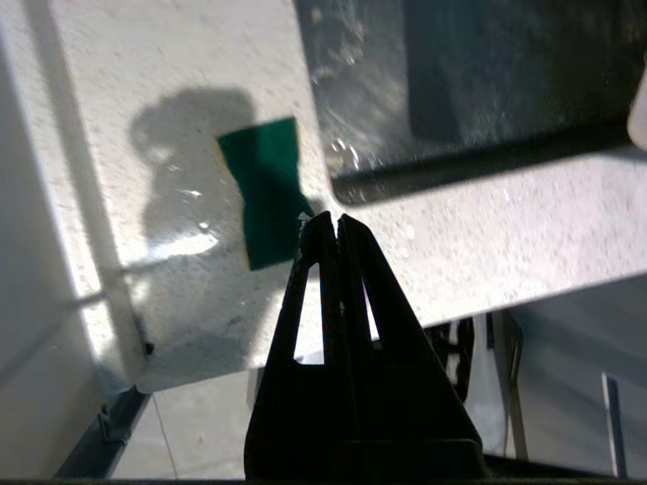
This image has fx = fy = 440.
1. i need the depth for the surface at (99,29)
Approx. 28.8 cm
2. What's the range from the camera to the surface at (389,145)?
Approx. 34.4 cm
3. If I'm looking through this camera, how far away is the surface at (237,220)?
Approx. 31.5 cm
4. Give the depth of the surface at (441,211) relative to the camera.
Approx. 33.8 cm
5. does the camera sit more than 76 cm from the surface at (485,85)
No
6. Camera-to-surface at (539,214) range?
Approx. 35.1 cm
7. How far is the surface at (468,271) from me, looking through this camera?
Approx. 34.5 cm
8. Between the surface at (468,271) and the surface at (237,220), what's the distance?
Approx. 18.0 cm
